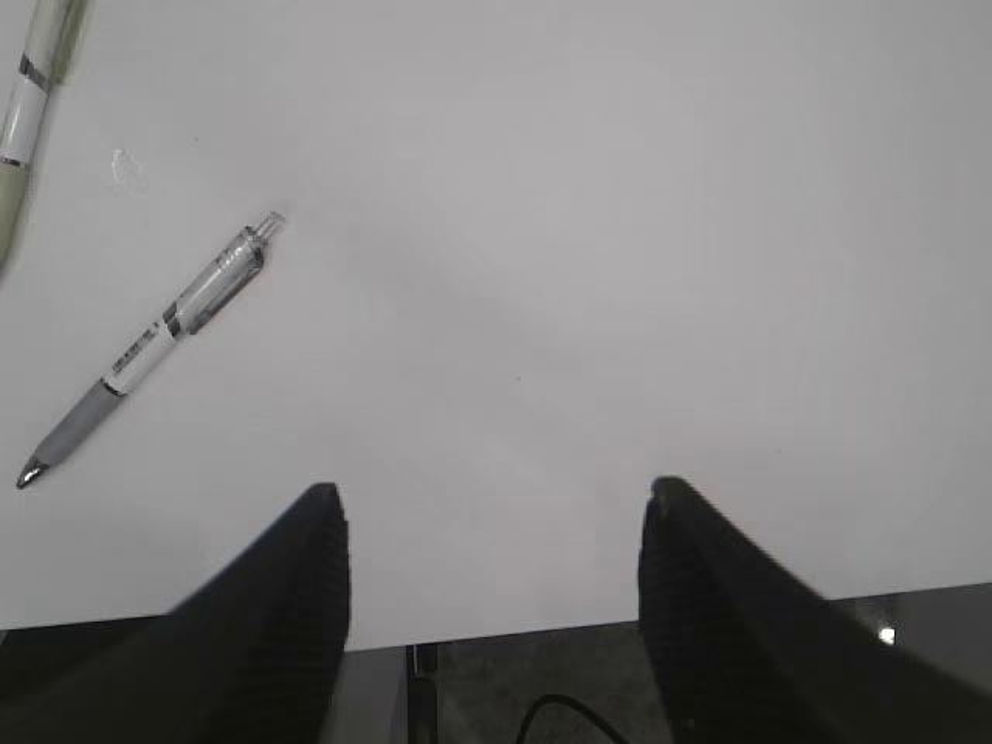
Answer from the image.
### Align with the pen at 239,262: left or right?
left

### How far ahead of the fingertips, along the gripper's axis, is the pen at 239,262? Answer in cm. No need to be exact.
20cm

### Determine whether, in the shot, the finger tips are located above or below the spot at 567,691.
above

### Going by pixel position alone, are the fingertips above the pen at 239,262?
no

